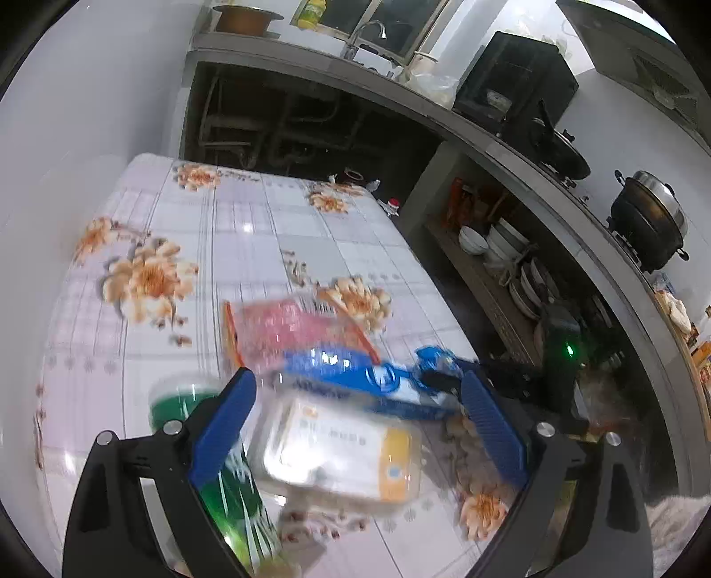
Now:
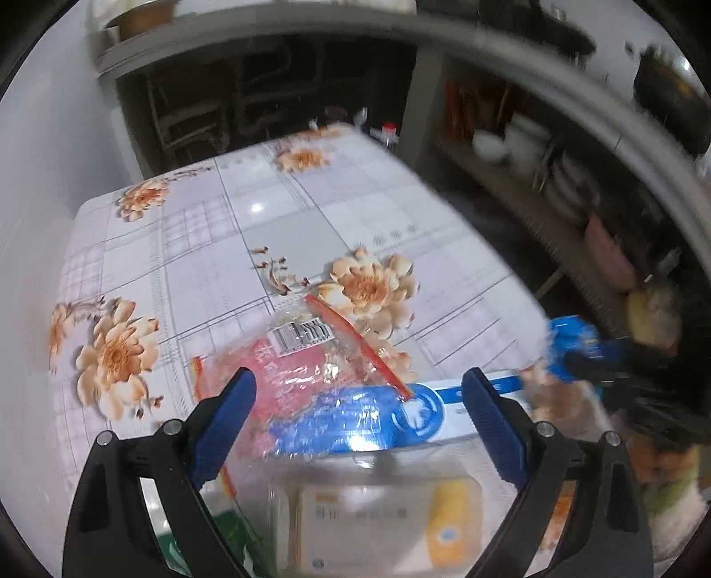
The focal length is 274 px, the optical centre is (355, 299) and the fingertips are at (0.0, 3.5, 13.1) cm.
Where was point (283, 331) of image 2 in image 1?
[305, 300]
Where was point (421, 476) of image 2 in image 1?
[378, 419]
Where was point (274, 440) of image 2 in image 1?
[284, 359]
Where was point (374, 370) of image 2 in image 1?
[360, 343]
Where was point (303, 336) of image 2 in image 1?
[318, 307]
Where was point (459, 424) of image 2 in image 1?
[406, 394]
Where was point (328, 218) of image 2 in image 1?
[340, 250]
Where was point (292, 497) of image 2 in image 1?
[286, 406]
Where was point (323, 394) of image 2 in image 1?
[324, 342]
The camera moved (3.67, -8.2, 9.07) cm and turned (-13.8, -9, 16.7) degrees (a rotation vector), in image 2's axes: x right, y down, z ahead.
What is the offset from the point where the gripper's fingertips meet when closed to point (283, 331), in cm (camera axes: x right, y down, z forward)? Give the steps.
Same point in image 1: (305, 300)
Lens distortion: small
Corrected for the turn = (305, 300) rotated by (13.8, 9, -16.7) degrees = (340, 242)
Disparity in y = 242 - 331 = -89 px
Pixels from centre = 242 - 299 = -57 px
Depth = (focal length · move down - pixels from centre · move ahead) / disparity = (274 · (-8.2) - (-57) · 9.07) / (-89) = (-2246.8 - (-516.99)) / (-89) = -1729.81 / (-89) = 19.4 cm
Right of the camera ≈ -5.2 cm
Down from the camera ≈ 2.4 cm
Offset = (right, down, depth) - fingertips = (-5.2, 2.4, 19.4) - (0.0, 3.5, 13.1) = (-5.2, -1.1, 6.3) cm
If I closed now, would that point be between the fingertips? no
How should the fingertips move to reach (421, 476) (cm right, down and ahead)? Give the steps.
Same point in image 1: (378, 419)
Lens distortion: too large to triangulate
Depth ≈ 15.1 cm
Right of the camera ≈ 4.4 cm
Down from the camera ≈ 11.8 cm
Offset = (right, down, depth) - fingertips = (4.4, 11.8, 15.1) - (0.0, 3.5, 13.1) = (4.4, 8.3, 2.0) cm
If I closed now, would that point be between the fingertips? no
